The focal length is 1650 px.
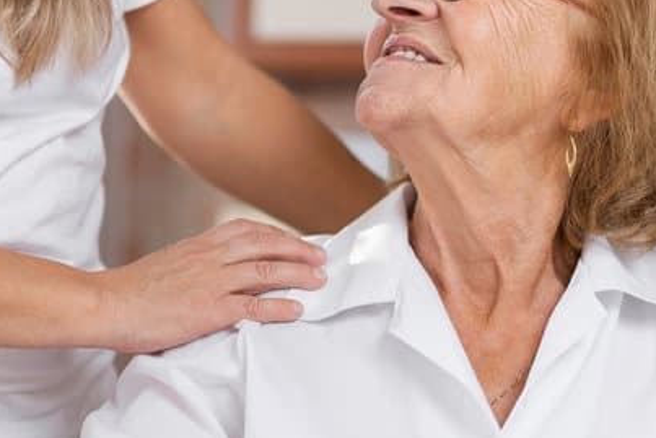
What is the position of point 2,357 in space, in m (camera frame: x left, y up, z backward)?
(0.28, -0.12, -1.42)

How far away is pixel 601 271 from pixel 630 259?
0.22 feet

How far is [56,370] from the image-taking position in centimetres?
147

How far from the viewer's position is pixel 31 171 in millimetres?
1434

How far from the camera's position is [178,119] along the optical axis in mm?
1722

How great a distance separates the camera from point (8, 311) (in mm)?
1262

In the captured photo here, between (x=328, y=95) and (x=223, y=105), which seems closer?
(x=223, y=105)

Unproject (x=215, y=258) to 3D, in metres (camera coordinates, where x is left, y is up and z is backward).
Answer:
(0.09, -0.03, -1.37)

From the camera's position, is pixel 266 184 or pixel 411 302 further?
pixel 266 184

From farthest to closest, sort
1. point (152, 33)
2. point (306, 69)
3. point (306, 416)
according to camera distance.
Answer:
point (306, 69), point (152, 33), point (306, 416)

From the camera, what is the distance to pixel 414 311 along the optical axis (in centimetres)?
140

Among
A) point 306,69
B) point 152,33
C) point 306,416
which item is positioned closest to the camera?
point 306,416

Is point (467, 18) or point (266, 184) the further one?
point (266, 184)

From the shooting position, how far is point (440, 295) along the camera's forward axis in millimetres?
1488

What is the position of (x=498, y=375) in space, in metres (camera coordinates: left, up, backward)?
(-0.15, -0.14, -1.45)

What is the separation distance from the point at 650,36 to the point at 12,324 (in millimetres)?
628

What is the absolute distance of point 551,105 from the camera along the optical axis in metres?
1.49

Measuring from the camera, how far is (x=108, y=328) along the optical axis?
131 cm

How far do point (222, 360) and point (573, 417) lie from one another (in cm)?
30

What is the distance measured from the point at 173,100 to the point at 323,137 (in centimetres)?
16

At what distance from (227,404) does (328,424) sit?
89 millimetres

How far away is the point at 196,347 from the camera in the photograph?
139 cm

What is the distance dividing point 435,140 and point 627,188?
0.63 feet
